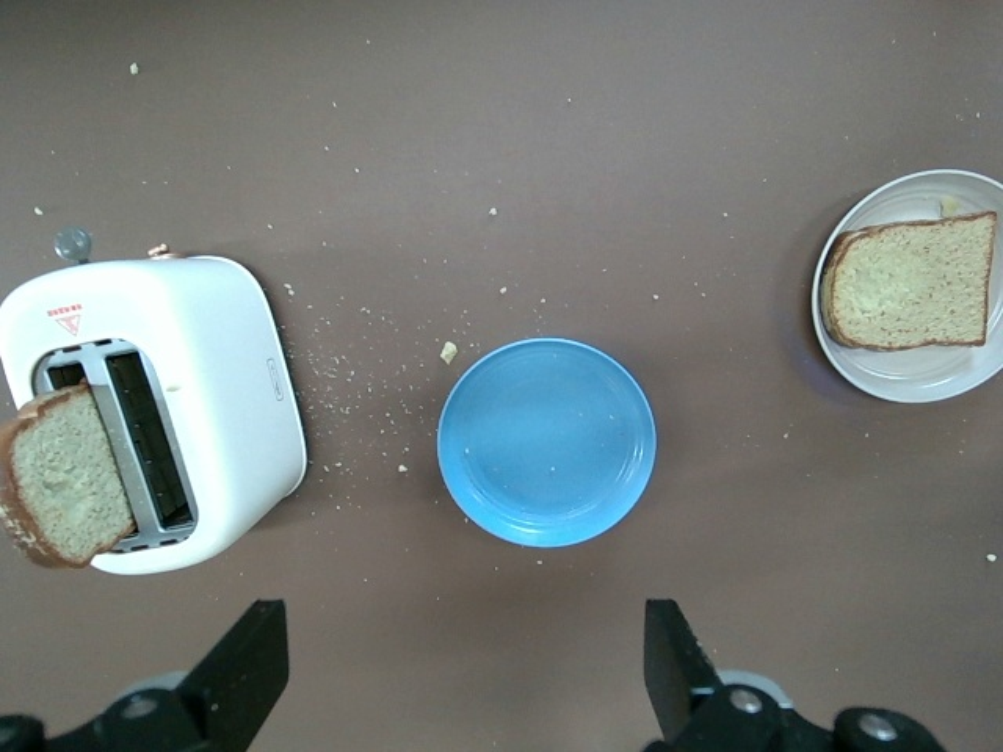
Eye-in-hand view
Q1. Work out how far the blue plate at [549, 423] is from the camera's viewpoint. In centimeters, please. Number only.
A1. 56.2

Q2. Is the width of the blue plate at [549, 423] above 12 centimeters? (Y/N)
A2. Y

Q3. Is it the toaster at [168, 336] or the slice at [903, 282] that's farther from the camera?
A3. slice

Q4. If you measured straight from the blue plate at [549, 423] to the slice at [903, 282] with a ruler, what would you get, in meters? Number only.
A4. 0.327

